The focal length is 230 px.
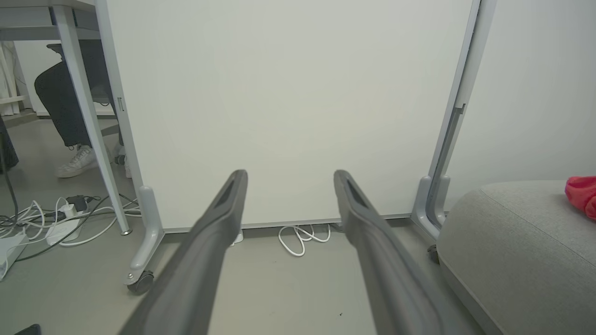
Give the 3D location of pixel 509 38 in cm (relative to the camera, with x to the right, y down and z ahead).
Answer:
(64.9, -37.5, 66.9)

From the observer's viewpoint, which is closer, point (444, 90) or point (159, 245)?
point (444, 90)

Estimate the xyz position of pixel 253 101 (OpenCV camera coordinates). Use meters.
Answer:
(-0.126, -0.169, 0.653)

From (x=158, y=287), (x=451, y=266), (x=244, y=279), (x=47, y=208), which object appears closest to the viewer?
(x=158, y=287)

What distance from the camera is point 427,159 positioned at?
0.811 meters

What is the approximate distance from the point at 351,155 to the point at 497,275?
46.3 centimetres

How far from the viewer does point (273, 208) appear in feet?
2.624

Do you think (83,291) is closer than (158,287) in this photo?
No

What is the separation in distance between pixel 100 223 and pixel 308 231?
85.1cm

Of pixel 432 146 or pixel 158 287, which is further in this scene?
pixel 432 146

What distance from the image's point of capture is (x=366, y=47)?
0.636m

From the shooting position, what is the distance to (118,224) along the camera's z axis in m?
0.906

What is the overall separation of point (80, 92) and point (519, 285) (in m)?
1.192

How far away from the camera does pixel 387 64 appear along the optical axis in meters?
0.663

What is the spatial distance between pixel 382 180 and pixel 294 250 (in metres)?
0.403

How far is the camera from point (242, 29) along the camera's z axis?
0.580 m

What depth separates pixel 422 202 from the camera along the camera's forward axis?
0.880m

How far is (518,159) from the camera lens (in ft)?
2.834

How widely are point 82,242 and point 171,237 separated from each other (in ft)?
1.055

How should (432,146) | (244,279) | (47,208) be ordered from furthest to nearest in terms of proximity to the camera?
1. (47,208)
2. (432,146)
3. (244,279)

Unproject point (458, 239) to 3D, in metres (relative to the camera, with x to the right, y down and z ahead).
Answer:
(0.411, 0.203, 0.571)

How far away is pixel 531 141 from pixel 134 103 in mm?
1359

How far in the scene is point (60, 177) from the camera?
51.69 inches
